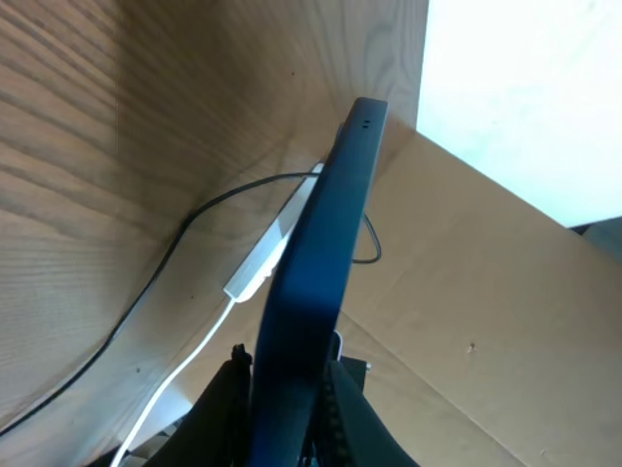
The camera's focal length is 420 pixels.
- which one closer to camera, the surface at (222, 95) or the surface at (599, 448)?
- The surface at (222, 95).
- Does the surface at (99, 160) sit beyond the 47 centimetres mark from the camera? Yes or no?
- No.
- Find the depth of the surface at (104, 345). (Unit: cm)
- 35.8 centimetres.
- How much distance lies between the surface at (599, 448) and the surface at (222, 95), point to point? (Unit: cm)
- 91.7 centimetres.
